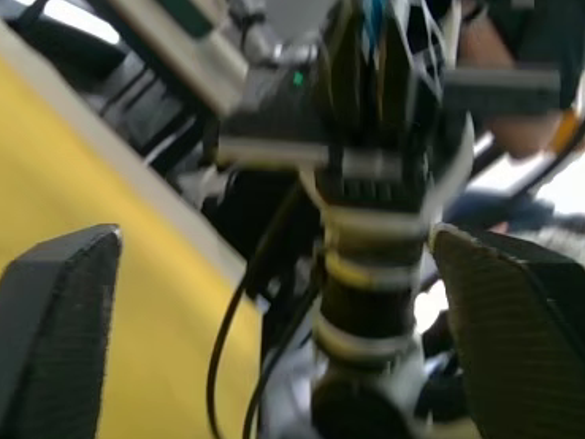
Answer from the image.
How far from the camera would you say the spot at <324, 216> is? Looks like 295 mm.
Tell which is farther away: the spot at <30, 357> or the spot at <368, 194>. Farther: the spot at <368, 194>
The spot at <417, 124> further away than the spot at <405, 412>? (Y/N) N
